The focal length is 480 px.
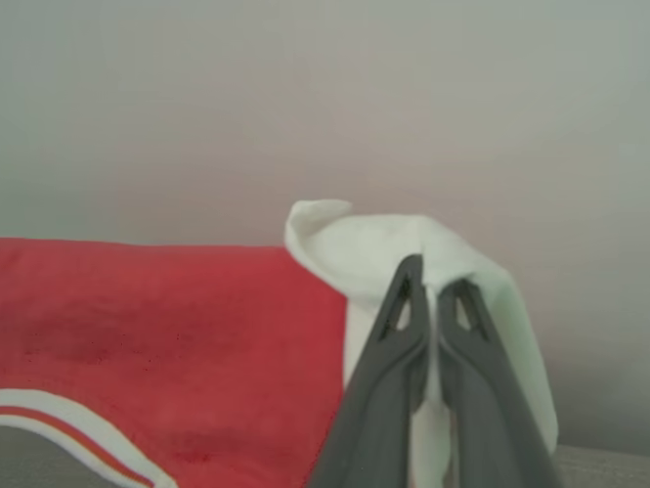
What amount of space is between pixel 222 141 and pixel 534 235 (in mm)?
205

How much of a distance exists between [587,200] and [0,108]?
387 millimetres

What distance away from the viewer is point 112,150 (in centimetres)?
35.2

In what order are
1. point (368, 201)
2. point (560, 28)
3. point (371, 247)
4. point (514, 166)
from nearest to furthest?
point (371, 247)
point (560, 28)
point (514, 166)
point (368, 201)

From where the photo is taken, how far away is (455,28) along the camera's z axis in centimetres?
22.4

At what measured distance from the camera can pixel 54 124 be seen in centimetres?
35.4

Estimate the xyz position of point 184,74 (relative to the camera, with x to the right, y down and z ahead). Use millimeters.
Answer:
(-79, -98, 294)

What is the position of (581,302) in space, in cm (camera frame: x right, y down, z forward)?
(17.7, 4.1, 30.4)

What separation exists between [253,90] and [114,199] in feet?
0.519

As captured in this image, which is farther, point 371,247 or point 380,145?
point 380,145

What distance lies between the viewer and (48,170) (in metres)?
0.386

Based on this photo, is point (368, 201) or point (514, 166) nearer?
point (514, 166)

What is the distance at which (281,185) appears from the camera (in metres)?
0.323

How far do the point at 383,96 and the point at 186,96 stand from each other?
121 mm

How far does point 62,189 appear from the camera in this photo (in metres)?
0.396

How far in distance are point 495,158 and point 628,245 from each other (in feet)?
0.340

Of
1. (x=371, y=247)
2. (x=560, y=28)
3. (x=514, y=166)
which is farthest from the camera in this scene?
(x=514, y=166)

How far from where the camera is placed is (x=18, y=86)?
13.49 inches

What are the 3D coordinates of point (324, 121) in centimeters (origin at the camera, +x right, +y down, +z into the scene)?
(0.0, -7.1, 28.2)

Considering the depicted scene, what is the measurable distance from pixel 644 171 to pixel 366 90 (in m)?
0.161

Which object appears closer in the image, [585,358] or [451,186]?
[451,186]

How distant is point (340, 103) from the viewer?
0.890 feet

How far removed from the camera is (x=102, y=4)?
283 millimetres
